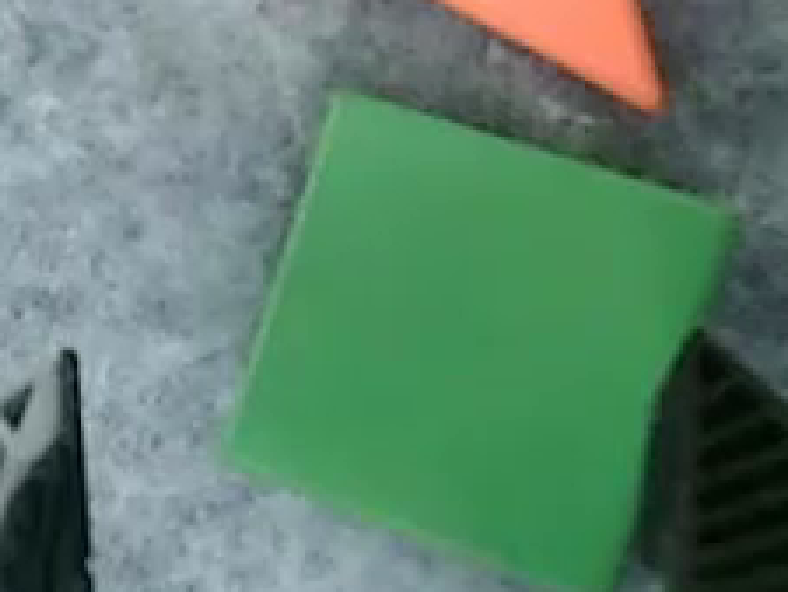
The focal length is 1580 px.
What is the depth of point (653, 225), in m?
0.132
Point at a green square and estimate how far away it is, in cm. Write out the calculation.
Position in the image: (485, 306)
Opposite edges: (414, 534), (539, 151)
Apparent span = sqrt((539 - 414)**2 + (534 - 151)**2) = 403 px
True span ~ 3.5 cm
Distance from the camera = focal length * true span / apparent span = 1580 * 3.5 / 403 = 13.7 cm
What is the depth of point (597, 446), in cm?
13.3
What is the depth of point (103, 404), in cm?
15.4
